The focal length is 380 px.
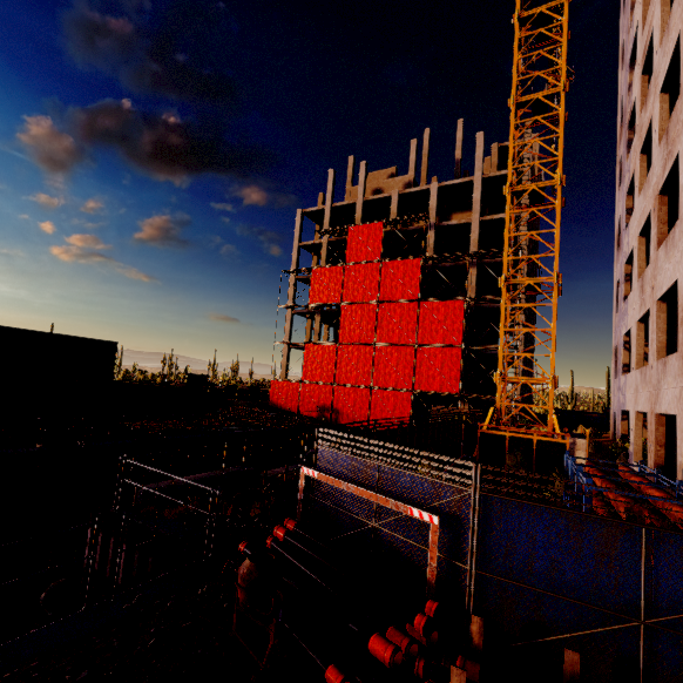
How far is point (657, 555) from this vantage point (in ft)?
14.7

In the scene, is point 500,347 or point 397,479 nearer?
point 397,479

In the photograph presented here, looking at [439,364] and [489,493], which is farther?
[439,364]

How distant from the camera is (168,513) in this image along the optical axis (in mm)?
9702

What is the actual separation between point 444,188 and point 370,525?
1423 inches

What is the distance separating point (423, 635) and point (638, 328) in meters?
17.7

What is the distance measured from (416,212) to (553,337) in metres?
27.3

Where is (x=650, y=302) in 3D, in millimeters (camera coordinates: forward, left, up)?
(14330, -11853, 1497)

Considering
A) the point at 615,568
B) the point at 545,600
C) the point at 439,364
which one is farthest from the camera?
the point at 439,364

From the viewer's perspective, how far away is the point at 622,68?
25.1 meters

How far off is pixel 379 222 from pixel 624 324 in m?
22.8

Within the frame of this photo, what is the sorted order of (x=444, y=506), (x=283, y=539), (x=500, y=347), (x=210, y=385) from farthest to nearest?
1. (x=210, y=385)
2. (x=500, y=347)
3. (x=283, y=539)
4. (x=444, y=506)

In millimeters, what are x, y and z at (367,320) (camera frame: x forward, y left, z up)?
(35592, -2554, 1922)

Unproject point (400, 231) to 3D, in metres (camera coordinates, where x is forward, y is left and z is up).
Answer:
(37.92, -5.99, 10.96)

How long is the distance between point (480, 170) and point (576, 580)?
1421 inches

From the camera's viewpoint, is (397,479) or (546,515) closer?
(546,515)

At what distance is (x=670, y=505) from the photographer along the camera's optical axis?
827 cm

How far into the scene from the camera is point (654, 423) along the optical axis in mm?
13025

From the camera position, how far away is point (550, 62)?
49.3 m

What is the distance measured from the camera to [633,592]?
4.55m

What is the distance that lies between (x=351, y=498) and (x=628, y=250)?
20765 millimetres

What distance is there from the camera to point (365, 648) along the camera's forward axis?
5.28 meters

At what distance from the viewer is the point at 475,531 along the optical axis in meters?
5.46
